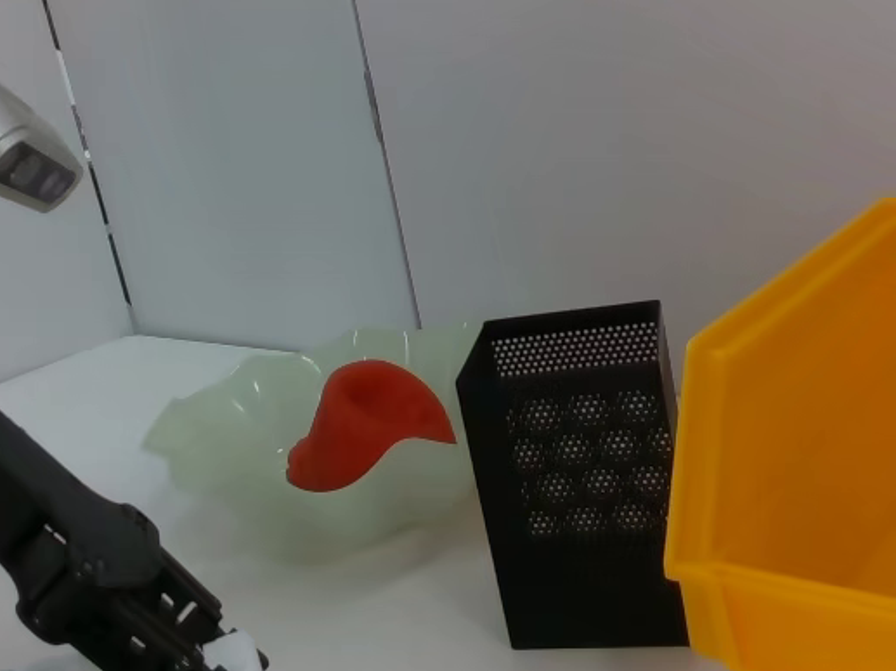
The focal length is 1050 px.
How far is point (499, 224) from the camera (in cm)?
64.5
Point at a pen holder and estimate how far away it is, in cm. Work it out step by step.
Location: (576, 489)
Edge pixels: (554, 312), (596, 648)
Size in the image = √((596 − 554)² + (648 − 312)²) = 339 px
Real size ≈ 12.8 cm
Depth = focal length × real size / size in the image = 1050 × 12.8 / 339 = 39.6 cm
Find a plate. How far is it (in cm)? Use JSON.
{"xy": [219, 427], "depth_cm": 59.2}
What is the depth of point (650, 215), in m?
0.565
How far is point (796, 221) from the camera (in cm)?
50.9
